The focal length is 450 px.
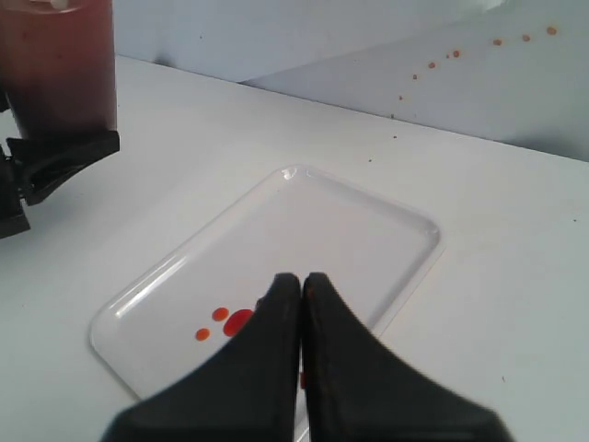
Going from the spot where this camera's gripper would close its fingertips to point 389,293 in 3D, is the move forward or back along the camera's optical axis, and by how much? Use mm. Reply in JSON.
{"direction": "forward", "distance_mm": 248}

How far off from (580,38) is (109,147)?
1.338 feet

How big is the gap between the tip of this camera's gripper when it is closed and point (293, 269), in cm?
28.0

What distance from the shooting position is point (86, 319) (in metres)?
0.385

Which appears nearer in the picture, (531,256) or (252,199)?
(531,256)

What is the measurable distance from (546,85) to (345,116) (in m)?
0.229

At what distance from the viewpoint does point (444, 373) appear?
31.5 centimetres

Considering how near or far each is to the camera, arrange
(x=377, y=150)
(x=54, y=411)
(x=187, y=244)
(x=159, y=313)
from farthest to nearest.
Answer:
(x=377, y=150) > (x=187, y=244) > (x=159, y=313) > (x=54, y=411)

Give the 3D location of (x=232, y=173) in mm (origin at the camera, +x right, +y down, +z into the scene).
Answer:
(-71, -33, 519)

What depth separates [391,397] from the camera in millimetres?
61

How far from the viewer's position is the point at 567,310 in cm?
34.1

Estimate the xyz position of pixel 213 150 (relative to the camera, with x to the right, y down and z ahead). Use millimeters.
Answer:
(-99, -64, 559)

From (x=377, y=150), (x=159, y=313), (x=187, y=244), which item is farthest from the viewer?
(x=377, y=150)

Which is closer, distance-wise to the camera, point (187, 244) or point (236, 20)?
point (187, 244)

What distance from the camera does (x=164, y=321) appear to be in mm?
372

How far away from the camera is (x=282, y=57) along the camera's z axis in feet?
1.962

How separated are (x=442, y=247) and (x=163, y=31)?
54.0 centimetres

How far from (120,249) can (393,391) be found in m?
0.424

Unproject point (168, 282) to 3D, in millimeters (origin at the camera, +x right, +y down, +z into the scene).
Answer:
(-111, 71, 403)

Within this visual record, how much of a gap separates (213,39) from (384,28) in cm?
26.8

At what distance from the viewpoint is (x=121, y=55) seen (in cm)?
81.2

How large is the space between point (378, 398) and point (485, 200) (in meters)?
0.419

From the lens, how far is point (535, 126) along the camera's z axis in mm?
477

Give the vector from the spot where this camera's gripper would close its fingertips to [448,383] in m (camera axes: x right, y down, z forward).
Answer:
(0.103, 0.089, 0.190)

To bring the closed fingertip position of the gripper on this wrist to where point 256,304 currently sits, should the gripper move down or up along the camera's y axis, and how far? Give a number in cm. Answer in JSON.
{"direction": "down", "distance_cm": 5.1}

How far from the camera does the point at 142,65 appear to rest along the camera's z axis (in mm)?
783

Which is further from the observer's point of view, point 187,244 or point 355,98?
point 355,98
